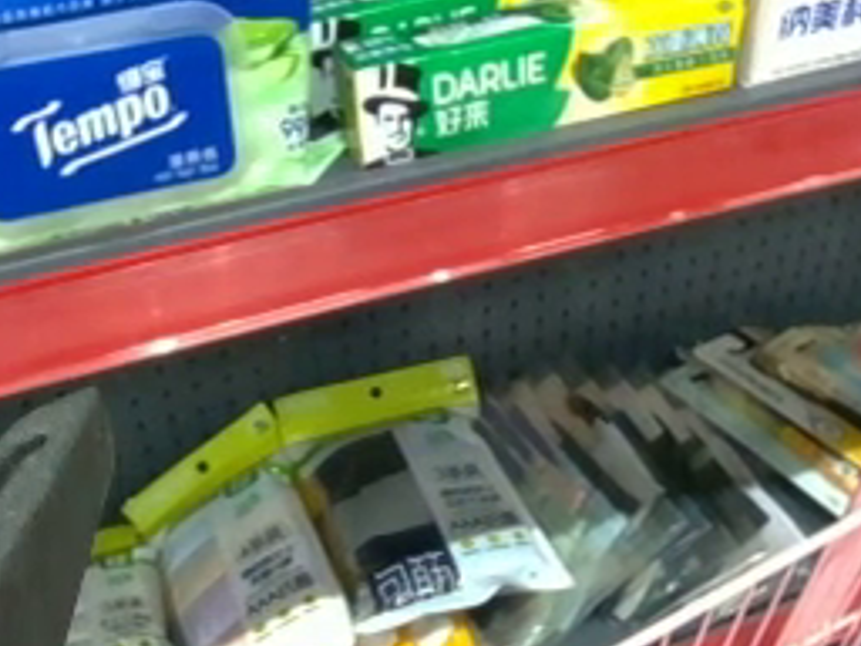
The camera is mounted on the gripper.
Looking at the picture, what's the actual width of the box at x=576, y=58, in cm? 5.2 centimeters
